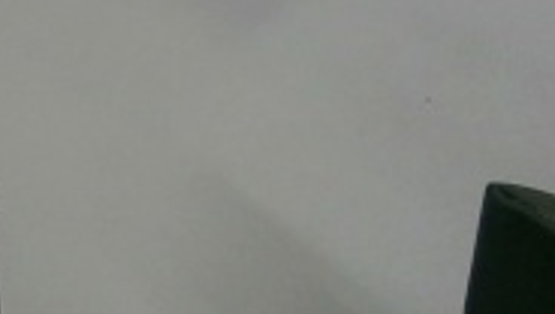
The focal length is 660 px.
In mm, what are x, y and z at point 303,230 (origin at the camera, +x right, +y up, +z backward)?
(6, -18, -160)

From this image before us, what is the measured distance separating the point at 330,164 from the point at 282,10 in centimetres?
5.7

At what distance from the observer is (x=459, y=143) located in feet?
0.548

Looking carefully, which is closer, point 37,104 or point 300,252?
point 300,252

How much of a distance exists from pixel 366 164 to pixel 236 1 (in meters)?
0.071

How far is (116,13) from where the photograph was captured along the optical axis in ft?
0.697

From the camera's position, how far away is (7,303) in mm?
161

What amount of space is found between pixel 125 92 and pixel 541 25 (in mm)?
113

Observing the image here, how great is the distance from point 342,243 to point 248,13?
81 millimetres

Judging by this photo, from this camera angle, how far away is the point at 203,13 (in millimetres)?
206

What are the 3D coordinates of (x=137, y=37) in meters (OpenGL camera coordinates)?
(-0.044, 0.037, -0.205)

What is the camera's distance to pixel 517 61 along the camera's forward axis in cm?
17.8

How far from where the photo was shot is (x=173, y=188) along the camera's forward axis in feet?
0.565

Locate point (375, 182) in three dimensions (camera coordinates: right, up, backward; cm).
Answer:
(2.3, -0.7, -16.4)

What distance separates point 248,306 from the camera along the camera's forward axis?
0.151 meters

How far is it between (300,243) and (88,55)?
3.74 inches

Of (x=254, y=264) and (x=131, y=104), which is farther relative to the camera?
(x=131, y=104)

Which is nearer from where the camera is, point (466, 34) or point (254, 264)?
point (254, 264)

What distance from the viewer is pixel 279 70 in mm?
189

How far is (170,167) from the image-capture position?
176mm

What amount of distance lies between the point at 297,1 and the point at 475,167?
0.245ft
